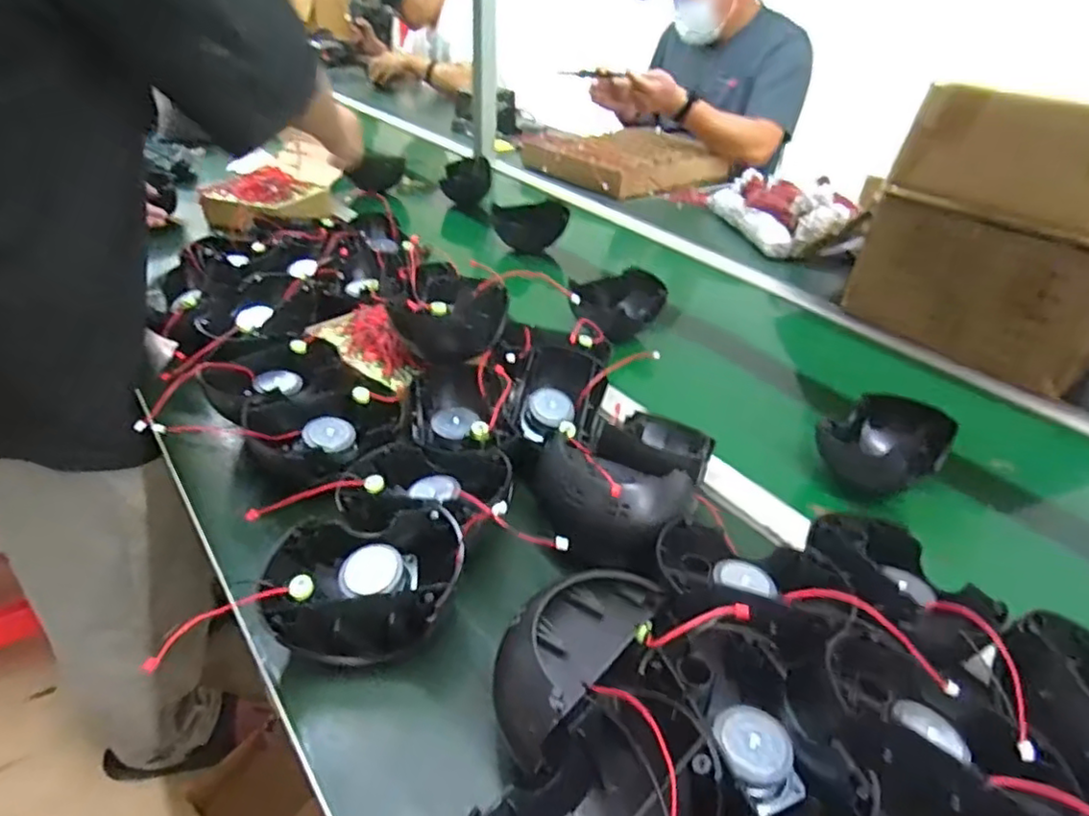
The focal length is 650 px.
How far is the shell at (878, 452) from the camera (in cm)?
61.5
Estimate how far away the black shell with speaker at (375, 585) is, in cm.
45.3
